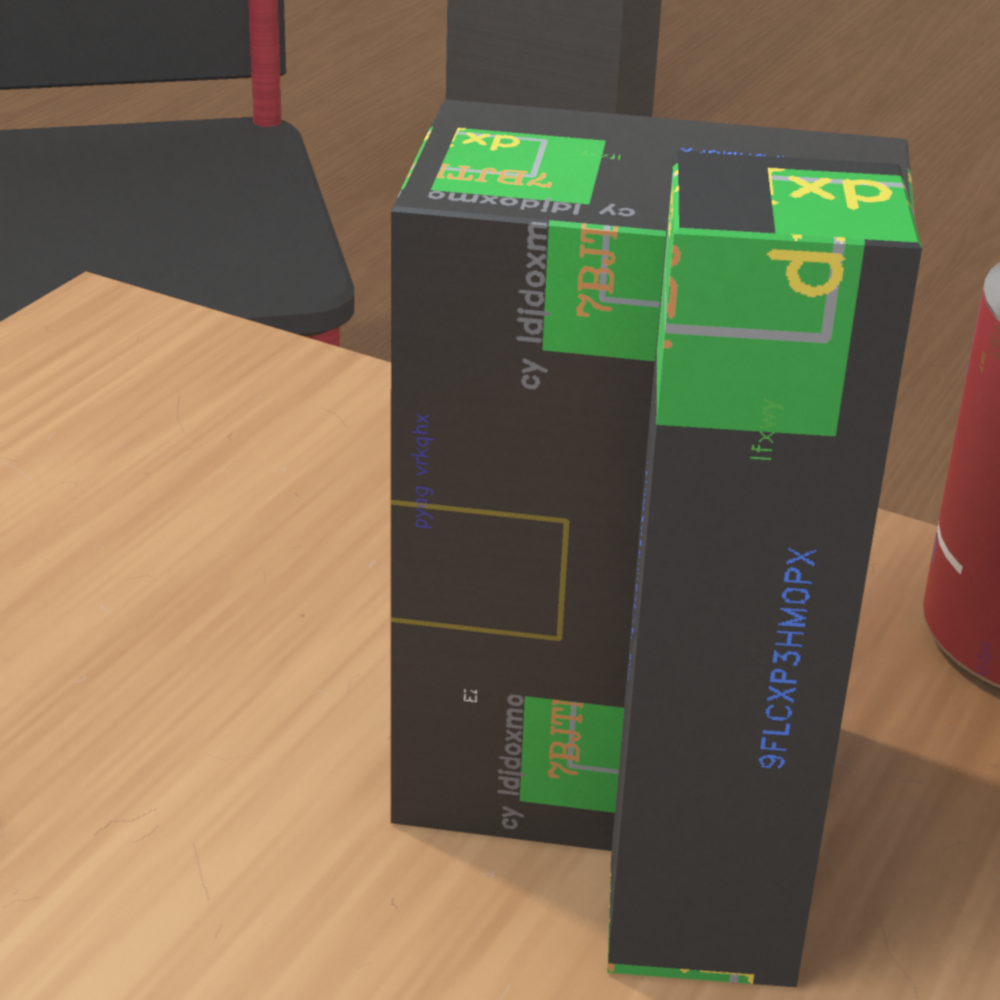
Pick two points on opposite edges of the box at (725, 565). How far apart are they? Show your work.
Real span ~ 4.4 cm
Endpoints: (637, 558), (865, 578)
Span in the image = sqrt((865 - 637)**2 + (578 - 558)**2) = 229 px
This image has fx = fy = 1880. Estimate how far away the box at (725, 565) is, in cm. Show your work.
Depth = focal length * real span / span in the image = 1880 * 4.4 / 229 = 36.1 cm
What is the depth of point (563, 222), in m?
0.372
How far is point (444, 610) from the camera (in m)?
0.427
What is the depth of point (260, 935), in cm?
43.3
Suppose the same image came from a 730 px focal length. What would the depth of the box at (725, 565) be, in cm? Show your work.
Depth = focal length * real span / span in the image = 730 * 4.4 / 229 = 14.0 cm
